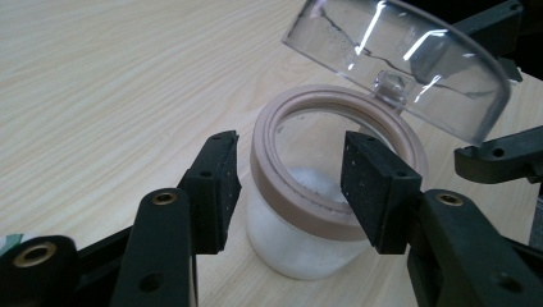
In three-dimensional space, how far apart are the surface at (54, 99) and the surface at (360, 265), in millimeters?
Close to 283 mm.
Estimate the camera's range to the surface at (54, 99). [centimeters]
24.1 cm or so.
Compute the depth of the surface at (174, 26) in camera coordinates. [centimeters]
Maybe 32.9 cm.
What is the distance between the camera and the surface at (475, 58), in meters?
That's 0.107 m.
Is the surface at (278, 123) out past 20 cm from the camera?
no
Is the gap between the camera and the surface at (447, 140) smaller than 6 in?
no
